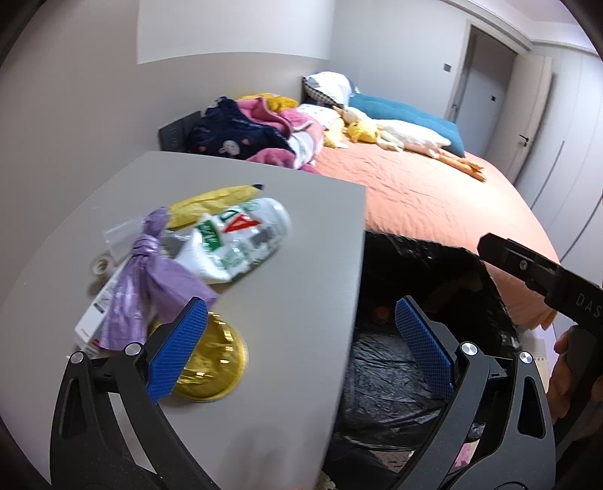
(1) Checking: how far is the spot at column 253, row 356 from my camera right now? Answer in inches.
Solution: 7.0
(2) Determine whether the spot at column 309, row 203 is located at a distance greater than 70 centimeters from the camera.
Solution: No
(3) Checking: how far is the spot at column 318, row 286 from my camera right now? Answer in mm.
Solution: 236
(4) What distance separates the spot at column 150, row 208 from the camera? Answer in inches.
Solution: 11.6
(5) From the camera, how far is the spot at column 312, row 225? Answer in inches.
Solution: 11.8
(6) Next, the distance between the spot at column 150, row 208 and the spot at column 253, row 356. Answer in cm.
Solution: 26.5
